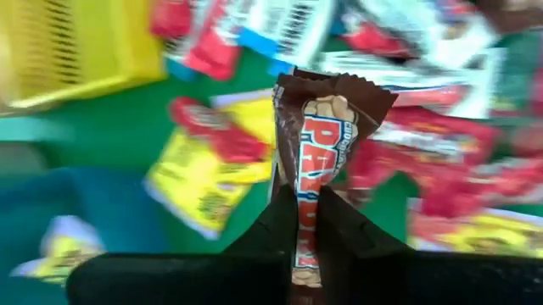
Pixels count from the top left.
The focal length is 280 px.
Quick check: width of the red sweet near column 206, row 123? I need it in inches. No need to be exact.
1 inch
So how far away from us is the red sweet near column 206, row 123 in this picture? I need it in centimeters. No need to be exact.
20 centimeters
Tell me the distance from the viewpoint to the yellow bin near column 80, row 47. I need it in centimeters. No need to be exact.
26 centimeters
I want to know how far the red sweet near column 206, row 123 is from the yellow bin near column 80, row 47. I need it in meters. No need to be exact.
0.17 meters
